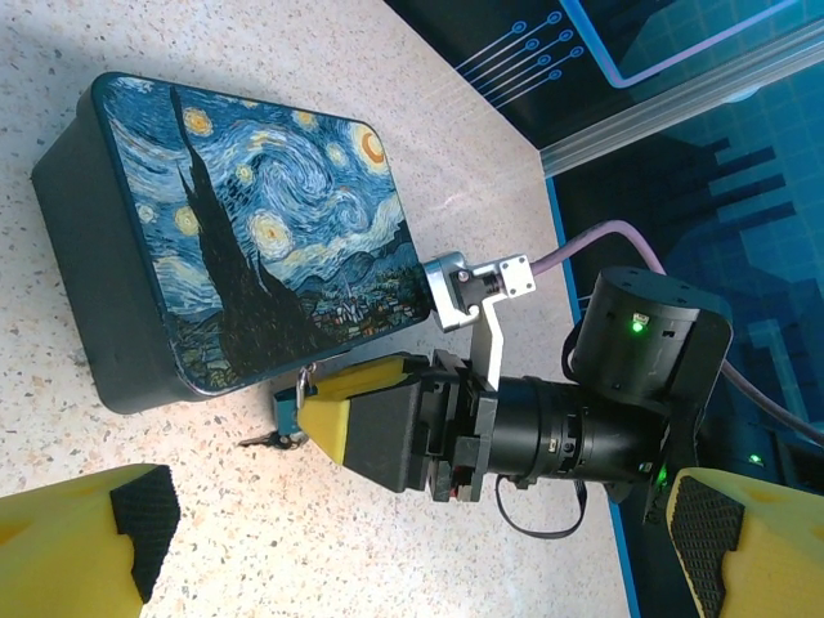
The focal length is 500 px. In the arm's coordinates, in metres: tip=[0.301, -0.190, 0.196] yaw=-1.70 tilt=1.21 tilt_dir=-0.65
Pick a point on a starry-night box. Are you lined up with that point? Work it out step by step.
Starry-night box: at (246, 219)
Spot straight below the gripper: (43, 525)
Offset right in the image ≈ 0.015 m
Offset up in the image ≈ 0.121 m
Image right, in the arm's axes = (cos(yaw), sin(yaw)) = (cos(-1.70), sin(-1.70)) = (-0.129, -0.992)
Image up, in the arm's axes = (-sin(yaw), cos(yaw)) = (0.992, -0.129)
Move = offset right · image right + offset up · image up = 0.015 · (-0.129, -0.992) + 0.121 · (0.992, -0.129) = (0.118, -0.030) m
New position = tip + move = (0.301, -0.190) + (0.118, -0.030) = (0.419, -0.220) m
Distance to move = √(0.118² + (-0.030)²) = 0.122 m
Lined up (within 0.02 m)? 0.122 ≥ 0.02, so no
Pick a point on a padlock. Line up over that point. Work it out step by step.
Padlock: at (277, 417)
Spot straight below the gripper: (43, 525)
Offset right in the image ≈ 0.098 m
Offset up in the image ≈ 0.063 m
Image right, in the arm's axes = (cos(yaw), sin(yaw)) = (cos(-1.70), sin(-1.70)) = (-0.129, -0.992)
Image up, in the arm's axes = (-sin(yaw), cos(yaw)) = (0.992, -0.129)
Move = offset right · image right + offset up · image up = 0.098 · (-0.129, -0.992) + 0.063 · (0.992, -0.129) = (0.050, -0.105) m
New position = tip + move = (0.301, -0.190) + (0.050, -0.105) = (0.351, -0.295) m
Distance to move = √(0.050² + (-0.105)²) = 0.116 m
Lined up already (within 0.02 m)? 0.116 ≥ 0.02, so no
